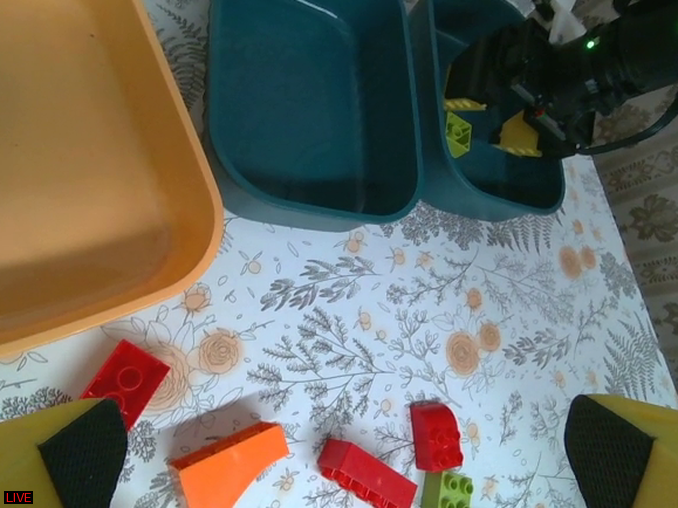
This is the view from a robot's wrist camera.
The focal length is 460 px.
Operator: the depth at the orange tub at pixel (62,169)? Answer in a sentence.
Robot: It's roughly 277 mm from the lens.
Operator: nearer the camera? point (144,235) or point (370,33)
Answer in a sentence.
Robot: Pretty sure it's point (144,235).
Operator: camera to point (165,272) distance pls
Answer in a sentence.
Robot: It's 278 mm away.
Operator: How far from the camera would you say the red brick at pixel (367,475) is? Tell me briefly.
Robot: Estimated at 299 mm.
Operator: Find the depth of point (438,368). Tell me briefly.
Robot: Roughly 393 mm.
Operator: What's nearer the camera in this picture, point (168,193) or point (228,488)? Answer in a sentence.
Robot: That would be point (228,488).
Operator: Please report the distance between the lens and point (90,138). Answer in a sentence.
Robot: The depth is 290 mm.
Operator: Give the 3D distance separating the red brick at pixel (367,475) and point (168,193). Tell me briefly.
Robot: Straight line: 228 mm.
